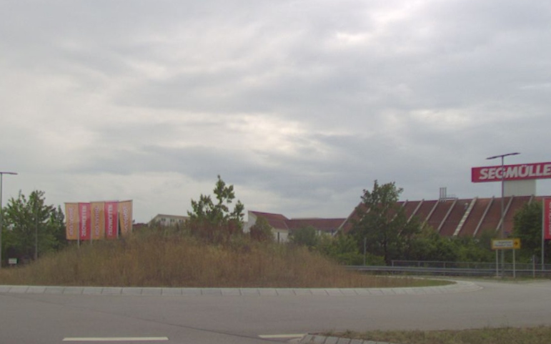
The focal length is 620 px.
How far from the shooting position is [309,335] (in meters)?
10.1

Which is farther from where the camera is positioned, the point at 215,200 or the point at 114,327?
the point at 215,200

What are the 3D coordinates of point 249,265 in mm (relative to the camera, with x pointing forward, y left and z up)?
(22275, 959, -3279)

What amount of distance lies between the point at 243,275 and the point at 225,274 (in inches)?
25.9

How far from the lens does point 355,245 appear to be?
183 ft

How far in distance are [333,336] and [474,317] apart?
4.95 metres

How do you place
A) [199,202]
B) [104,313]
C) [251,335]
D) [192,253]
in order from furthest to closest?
1. [199,202]
2. [192,253]
3. [104,313]
4. [251,335]

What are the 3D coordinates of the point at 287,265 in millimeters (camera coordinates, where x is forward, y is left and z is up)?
(24858, -447, -3618)

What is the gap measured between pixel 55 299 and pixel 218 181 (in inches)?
1838

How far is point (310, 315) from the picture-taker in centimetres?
1269

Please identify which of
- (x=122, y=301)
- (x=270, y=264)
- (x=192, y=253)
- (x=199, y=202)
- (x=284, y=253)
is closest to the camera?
(x=122, y=301)

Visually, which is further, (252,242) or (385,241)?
(385,241)

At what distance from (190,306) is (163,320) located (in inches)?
98.6

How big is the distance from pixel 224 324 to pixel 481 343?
14.4 ft

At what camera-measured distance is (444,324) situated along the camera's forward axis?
11853mm

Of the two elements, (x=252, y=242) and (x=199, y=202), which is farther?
(x=199, y=202)

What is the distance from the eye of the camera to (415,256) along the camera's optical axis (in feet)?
201

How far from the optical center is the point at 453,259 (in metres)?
61.2

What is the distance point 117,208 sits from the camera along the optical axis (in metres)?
65.3

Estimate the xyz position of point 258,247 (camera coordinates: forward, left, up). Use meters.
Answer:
(25.77, 0.74, -3.06)

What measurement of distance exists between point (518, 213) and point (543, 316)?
235 ft

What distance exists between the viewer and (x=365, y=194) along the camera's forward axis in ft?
212

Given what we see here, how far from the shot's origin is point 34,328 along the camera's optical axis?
994 cm
